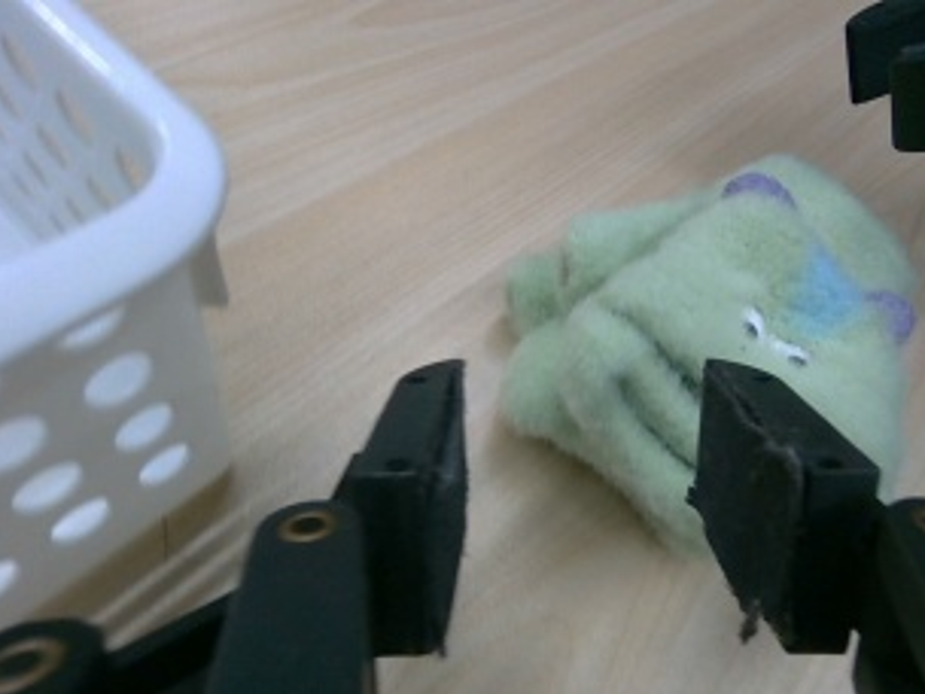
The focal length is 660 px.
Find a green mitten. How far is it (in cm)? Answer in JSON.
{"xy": [753, 275], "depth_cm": 13.9}
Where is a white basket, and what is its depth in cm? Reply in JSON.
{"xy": [59, 181], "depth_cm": 11.9}
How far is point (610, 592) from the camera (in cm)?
14.5
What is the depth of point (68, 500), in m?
0.10
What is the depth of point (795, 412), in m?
0.08
